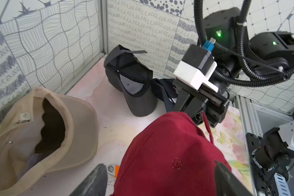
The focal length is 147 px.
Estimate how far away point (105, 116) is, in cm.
51.8
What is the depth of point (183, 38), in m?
0.650
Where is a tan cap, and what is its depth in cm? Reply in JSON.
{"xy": [22, 143], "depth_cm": 39.6}
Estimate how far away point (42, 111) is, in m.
0.419
